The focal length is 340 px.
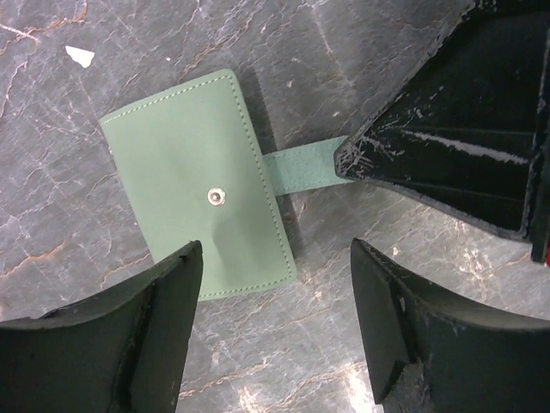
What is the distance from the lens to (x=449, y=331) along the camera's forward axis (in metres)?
0.06

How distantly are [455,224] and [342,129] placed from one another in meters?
0.07

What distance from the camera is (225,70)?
5.80 inches

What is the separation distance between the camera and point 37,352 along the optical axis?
0.160 feet

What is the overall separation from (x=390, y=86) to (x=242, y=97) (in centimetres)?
6.6

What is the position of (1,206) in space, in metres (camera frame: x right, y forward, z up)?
(-0.177, 0.212, 0.001)

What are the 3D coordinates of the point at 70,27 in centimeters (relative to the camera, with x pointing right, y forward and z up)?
(-10.9, 17.3, 9.4)

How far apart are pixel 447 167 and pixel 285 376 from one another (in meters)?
0.15

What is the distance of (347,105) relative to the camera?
15.6 centimetres

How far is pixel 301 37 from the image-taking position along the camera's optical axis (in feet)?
0.50

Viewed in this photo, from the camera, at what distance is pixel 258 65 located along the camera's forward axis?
159 mm

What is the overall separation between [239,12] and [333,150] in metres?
0.08

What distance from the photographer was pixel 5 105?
0.19m

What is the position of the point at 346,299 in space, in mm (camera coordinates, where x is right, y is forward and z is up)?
(36, 180, -49)

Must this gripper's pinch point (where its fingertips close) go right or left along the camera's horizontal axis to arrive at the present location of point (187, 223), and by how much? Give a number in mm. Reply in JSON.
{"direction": "left", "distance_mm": 45}

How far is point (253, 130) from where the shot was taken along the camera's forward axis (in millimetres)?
152

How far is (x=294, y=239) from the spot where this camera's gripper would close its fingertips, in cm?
3.0

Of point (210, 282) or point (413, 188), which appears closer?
point (413, 188)

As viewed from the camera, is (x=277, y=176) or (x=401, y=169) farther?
(x=277, y=176)

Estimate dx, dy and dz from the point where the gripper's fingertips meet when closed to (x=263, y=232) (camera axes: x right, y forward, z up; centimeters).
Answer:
(-0.6, 1.6, 0.7)

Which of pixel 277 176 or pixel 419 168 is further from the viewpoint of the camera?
pixel 277 176

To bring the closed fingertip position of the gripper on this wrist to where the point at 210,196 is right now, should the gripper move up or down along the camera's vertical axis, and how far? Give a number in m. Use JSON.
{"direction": "up", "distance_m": 0.025}

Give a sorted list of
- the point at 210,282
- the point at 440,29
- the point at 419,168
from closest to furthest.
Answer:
the point at 419,168, the point at 440,29, the point at 210,282

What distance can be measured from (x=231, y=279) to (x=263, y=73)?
0.338 feet

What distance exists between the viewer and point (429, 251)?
165 millimetres

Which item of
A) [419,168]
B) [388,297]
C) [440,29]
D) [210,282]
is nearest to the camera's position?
[388,297]

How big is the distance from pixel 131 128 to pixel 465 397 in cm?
16.5
